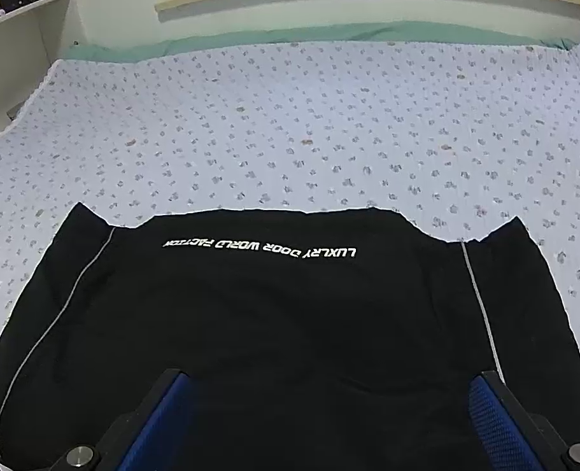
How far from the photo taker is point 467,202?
476 mm

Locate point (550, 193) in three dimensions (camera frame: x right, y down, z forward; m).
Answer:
(0.357, -0.065, 0.456)

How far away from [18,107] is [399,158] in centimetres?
127.5

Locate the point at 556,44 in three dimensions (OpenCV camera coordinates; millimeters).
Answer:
(683, -531, 773)

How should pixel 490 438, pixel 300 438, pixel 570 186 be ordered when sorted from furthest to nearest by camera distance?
pixel 570 186, pixel 300 438, pixel 490 438

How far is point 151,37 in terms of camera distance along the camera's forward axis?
42.95 inches

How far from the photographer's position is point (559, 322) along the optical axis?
243 millimetres

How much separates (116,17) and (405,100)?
3.231 ft

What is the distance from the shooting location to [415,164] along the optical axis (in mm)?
551

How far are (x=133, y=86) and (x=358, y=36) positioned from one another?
0.607 metres

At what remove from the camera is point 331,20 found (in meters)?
0.973

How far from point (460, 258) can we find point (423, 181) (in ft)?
0.723

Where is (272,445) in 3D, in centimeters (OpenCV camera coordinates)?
(-1.4, 12.9, 21.9)

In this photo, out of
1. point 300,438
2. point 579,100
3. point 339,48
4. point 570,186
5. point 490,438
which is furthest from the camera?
point 339,48

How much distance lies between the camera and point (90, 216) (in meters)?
0.429

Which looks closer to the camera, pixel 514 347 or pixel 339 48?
pixel 514 347

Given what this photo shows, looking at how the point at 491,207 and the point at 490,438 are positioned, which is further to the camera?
the point at 491,207

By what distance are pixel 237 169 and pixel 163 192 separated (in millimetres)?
119

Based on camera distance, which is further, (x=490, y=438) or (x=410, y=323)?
(x=410, y=323)

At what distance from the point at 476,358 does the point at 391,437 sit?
87mm

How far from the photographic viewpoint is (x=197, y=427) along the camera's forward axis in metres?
0.232

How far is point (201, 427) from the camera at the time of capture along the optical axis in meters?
0.231

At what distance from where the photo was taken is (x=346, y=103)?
2.353 feet
